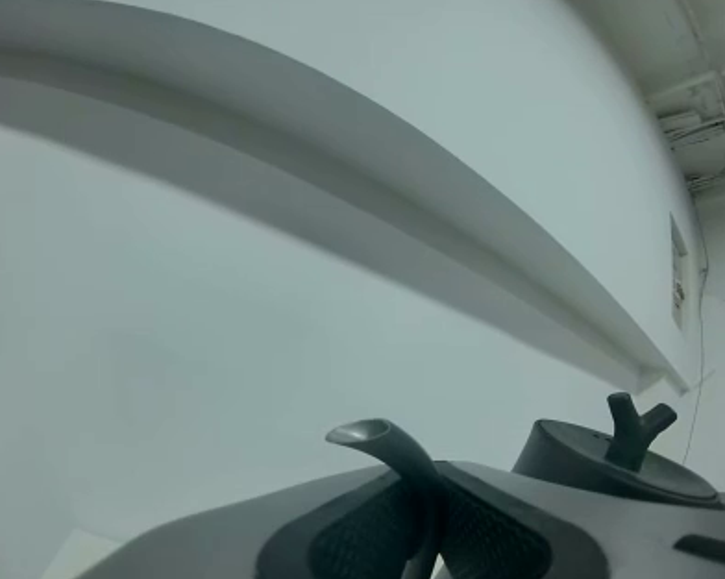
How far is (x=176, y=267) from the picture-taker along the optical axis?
1.332 feet

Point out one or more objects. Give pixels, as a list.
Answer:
- small forked knob (638,422)
- lid (607,467)
- gooseneck spout (385,446)

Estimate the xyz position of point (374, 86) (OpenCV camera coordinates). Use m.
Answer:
(0.006, -0.281, 0.350)

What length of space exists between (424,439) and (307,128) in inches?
23.78

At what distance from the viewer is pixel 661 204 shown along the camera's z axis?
75.0cm

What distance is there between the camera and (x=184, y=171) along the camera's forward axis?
0.425 m

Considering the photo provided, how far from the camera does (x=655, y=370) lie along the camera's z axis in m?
0.804

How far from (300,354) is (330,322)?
71mm

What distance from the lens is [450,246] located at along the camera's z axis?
22.32 inches

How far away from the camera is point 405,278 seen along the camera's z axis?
20.65 inches

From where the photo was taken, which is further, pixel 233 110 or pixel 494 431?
pixel 494 431

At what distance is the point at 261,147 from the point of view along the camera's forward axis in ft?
1.541

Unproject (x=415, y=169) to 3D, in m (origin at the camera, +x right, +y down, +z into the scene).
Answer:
(0.083, -0.205, 0.456)

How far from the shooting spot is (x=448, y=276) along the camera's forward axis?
55.6cm

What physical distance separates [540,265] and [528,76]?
438 millimetres

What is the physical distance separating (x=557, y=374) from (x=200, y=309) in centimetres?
85.5

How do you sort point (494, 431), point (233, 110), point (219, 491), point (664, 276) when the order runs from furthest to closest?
point (664, 276) > point (494, 431) > point (233, 110) > point (219, 491)

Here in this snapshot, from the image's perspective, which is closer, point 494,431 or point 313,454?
point 313,454
